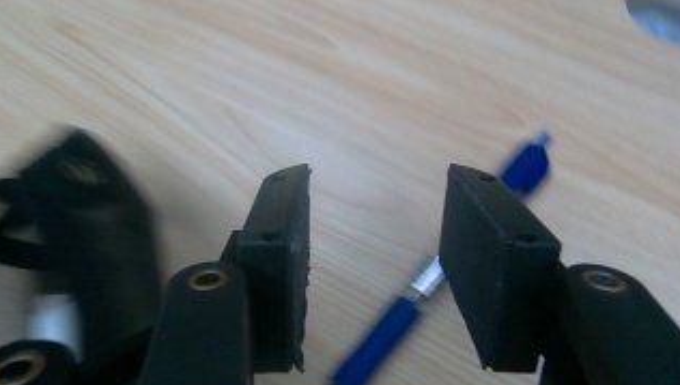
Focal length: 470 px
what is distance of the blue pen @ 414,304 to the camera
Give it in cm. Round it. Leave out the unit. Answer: 17
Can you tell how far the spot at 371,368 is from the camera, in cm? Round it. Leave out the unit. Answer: 16
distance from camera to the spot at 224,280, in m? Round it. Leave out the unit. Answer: 0.07
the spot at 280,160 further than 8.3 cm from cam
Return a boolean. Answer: True
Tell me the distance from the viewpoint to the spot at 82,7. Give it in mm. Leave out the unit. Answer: 253
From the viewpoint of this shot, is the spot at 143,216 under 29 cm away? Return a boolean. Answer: True
